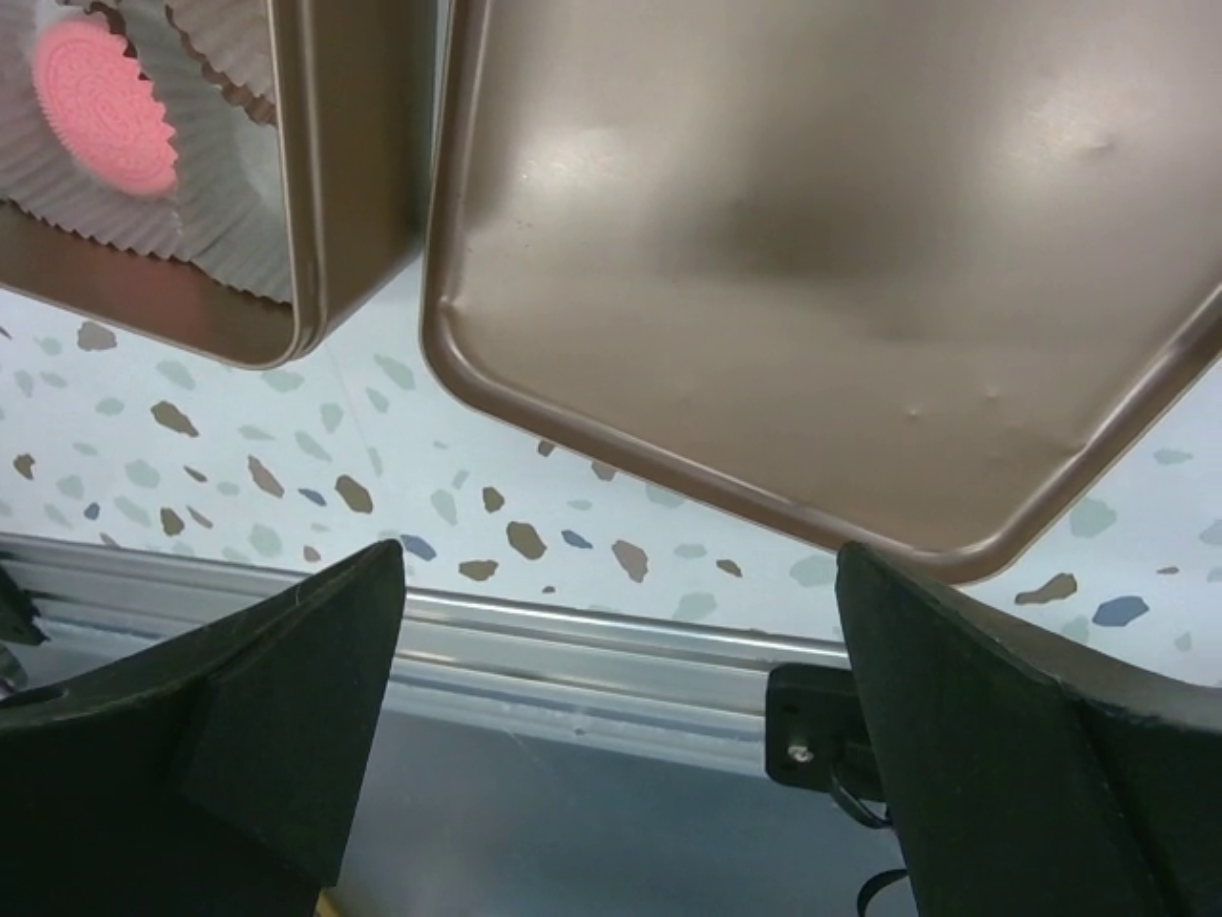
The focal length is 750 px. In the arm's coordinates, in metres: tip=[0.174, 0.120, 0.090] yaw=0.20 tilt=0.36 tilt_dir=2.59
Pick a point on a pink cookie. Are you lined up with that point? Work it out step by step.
Pink cookie: pixel (104, 113)
Going straight down, the gripper lands at: (700, 363)
Gap right in the image ≈ -0.167 m
Gap up in the image ≈ 0.061 m
Image right, in the arm's axes = (cos(yaw), sin(yaw)) = (cos(0.20), sin(0.20)) = (0.980, 0.199)
Image up, in the arm's axes = (-sin(yaw), cos(yaw)) = (-0.199, 0.980)
Move = gap right * image right + gap up * image up = -0.167 * (0.980, 0.199) + 0.061 * (-0.199, 0.980) = (-0.176, 0.027) m
Goal = tip + move = (0.174, 0.120) + (-0.176, 0.027) = (-0.002, 0.147) m
Length of the move = sqrt((-0.176)^2 + 0.027^2) = 0.178 m
Lined up (within 0.02 m)? 0.178 >= 0.02, so no
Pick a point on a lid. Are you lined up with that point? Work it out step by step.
Lid: pixel (846, 268)
Going straight down, the gripper lands at: (700, 363)
Gap right in the image ≈ 0.036 m
Gap up in the image ≈ 0.031 m
Image right, in the arm's axes = (cos(yaw), sin(yaw)) = (cos(0.20), sin(0.20)) = (0.980, 0.199)
Image up, in the arm's axes = (-sin(yaw), cos(yaw)) = (-0.199, 0.980)
Move = gap right * image right + gap up * image up = 0.036 * (0.980, 0.199) + 0.031 * (-0.199, 0.980) = (0.029, 0.038) m
Goal = tip + move = (0.174, 0.120) + (0.029, 0.038) = (0.203, 0.158) m
Length of the move = sqrt(0.029^2 + 0.038^2) = 0.048 m
Lined up (within 0.02 m)? 0.048 >= 0.02, so no
